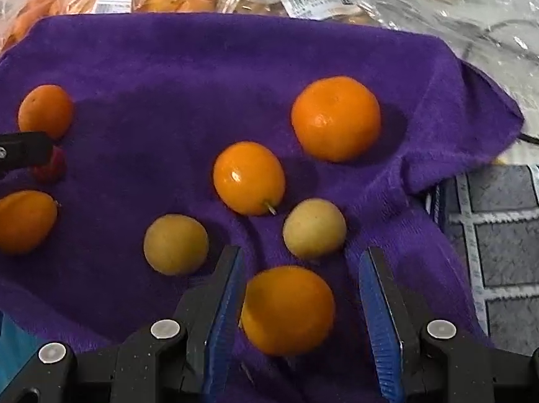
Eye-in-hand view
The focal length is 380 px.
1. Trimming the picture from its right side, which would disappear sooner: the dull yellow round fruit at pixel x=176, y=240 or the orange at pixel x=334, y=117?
The orange.
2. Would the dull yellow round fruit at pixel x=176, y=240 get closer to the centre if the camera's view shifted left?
Yes.
